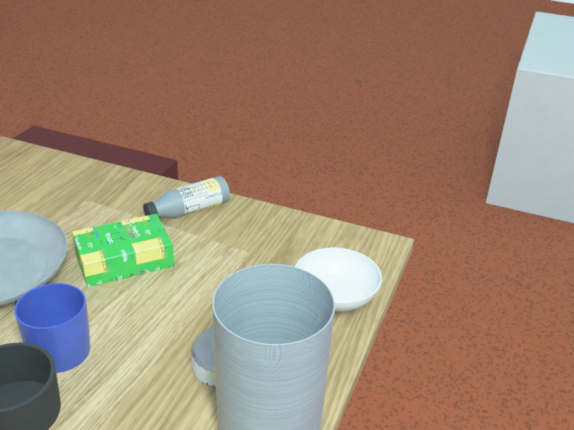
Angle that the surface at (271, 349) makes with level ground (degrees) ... 89°
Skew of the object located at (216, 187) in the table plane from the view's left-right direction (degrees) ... 34°
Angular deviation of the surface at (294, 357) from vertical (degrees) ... 0°
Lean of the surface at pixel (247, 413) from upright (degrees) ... 1°
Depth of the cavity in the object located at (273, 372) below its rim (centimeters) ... 19 centimeters
